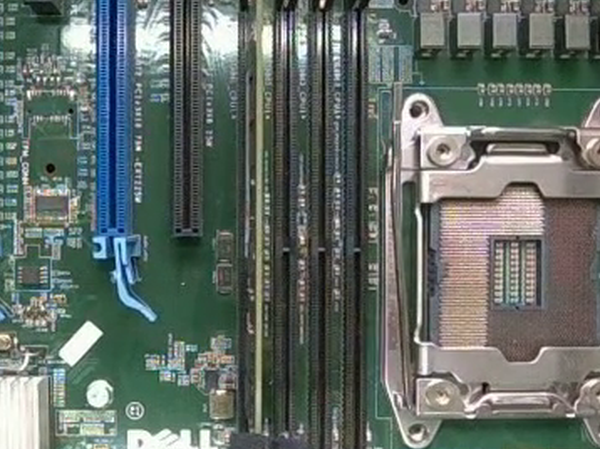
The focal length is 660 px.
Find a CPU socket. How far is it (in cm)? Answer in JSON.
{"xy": [512, 225], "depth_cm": 18.9}
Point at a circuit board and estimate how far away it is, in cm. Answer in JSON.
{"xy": [151, 397], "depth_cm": 19.0}
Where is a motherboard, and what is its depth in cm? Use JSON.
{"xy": [252, 133], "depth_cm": 18.8}
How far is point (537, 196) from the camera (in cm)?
18.9
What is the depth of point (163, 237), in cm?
19.0
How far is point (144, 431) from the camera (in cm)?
19.0
